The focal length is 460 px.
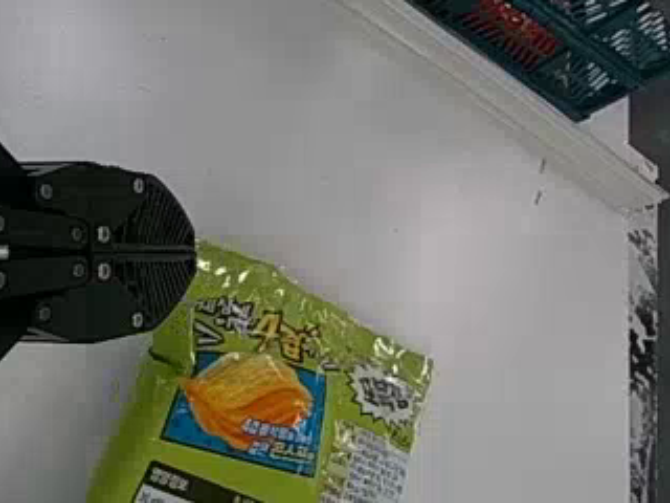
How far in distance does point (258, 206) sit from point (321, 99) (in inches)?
3.95

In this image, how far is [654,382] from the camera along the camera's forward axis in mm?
1728

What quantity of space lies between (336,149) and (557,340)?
250mm

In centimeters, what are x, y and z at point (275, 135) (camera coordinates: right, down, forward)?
(-4.0, -7.8, 30.5)

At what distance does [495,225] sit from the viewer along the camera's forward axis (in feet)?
1.271

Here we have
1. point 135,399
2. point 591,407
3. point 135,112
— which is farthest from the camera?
point 591,407

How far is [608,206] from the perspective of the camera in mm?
473

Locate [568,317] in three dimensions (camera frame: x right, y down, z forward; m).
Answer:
(0.207, 0.059, 0.403)

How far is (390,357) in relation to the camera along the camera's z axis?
295 millimetres

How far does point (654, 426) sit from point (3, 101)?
2.096 meters

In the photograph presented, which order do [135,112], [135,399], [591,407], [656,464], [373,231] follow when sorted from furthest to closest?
[656,464]
[591,407]
[373,231]
[135,112]
[135,399]

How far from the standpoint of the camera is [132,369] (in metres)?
0.227

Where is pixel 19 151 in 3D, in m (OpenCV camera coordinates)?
(-0.161, -0.051, 0.230)

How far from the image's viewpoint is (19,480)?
0.199m

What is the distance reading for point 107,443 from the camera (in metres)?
0.216

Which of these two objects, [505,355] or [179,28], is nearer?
[179,28]

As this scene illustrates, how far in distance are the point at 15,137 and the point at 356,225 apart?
0.670 ft

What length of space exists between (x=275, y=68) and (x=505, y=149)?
22.5 centimetres

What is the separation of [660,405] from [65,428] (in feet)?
6.854

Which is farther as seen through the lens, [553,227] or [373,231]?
[553,227]

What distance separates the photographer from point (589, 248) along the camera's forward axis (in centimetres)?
44.1

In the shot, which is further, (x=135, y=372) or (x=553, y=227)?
(x=553, y=227)

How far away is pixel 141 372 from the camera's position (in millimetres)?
226
